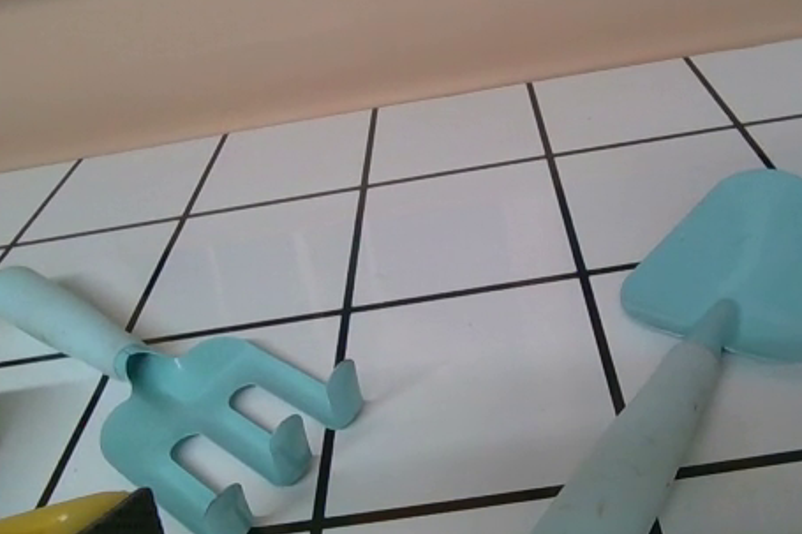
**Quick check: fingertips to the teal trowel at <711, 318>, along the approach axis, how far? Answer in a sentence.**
The gripper's remaining advance to be level with the teal trowel at <711, 318> is 14.3 centimeters.

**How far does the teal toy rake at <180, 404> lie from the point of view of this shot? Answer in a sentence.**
The scene depth at the teal toy rake at <180, 404> is 25.3 centimeters.

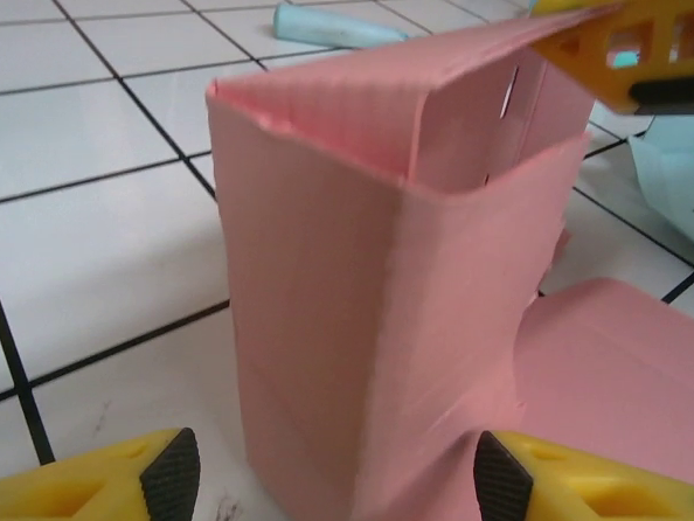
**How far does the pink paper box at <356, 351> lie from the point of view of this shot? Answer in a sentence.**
The scene depth at the pink paper box at <356, 351> is 6.5 centimeters.

